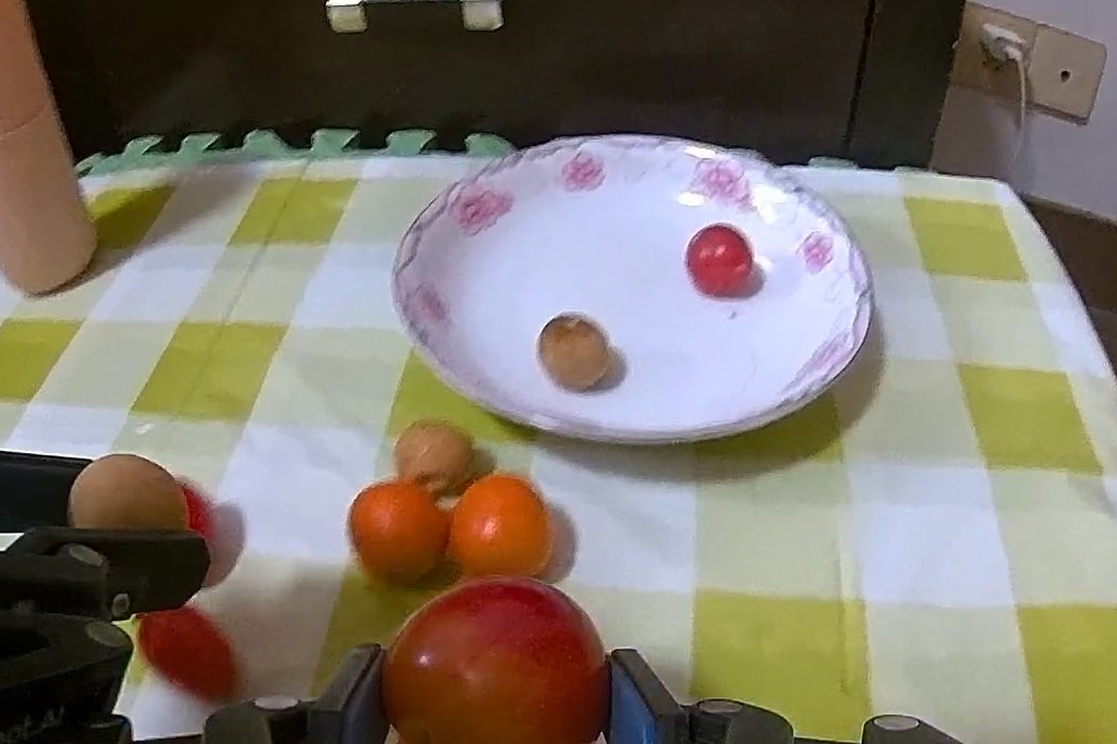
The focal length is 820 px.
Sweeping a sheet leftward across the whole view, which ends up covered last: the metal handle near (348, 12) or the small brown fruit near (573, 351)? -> the metal handle
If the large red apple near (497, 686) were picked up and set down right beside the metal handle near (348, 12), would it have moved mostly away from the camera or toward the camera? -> away from the camera
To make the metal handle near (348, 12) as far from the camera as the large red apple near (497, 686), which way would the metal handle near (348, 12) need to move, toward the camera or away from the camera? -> toward the camera
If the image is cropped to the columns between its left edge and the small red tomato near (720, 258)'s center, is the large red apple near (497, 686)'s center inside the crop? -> yes
